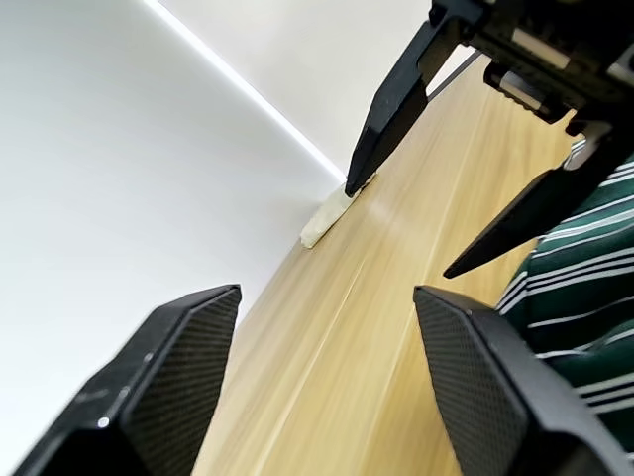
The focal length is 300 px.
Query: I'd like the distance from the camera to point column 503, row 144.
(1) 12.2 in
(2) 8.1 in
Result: (1)
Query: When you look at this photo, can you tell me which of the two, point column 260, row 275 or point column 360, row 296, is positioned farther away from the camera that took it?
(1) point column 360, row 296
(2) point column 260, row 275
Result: (2)
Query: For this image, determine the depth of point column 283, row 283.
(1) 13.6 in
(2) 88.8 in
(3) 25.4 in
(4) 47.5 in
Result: (3)
